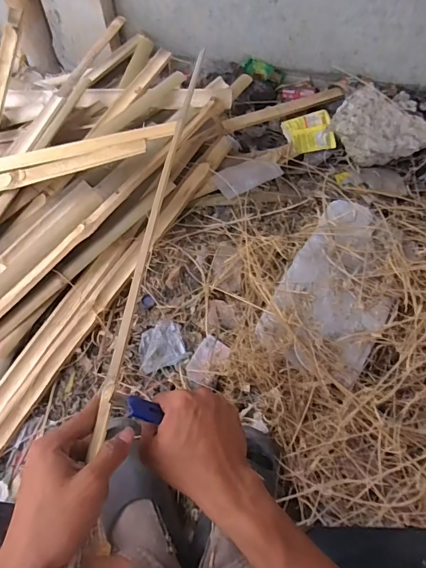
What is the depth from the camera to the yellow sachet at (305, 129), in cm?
101.5
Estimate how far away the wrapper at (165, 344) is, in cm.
78.7
